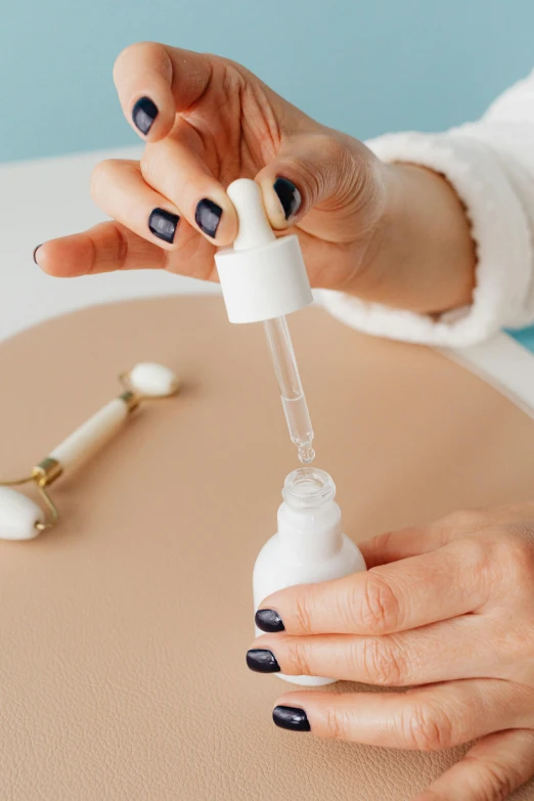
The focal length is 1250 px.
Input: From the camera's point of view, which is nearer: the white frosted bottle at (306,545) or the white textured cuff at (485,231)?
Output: the white frosted bottle
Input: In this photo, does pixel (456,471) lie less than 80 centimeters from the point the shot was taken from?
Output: yes
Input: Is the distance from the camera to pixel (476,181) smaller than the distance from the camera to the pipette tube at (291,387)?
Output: no
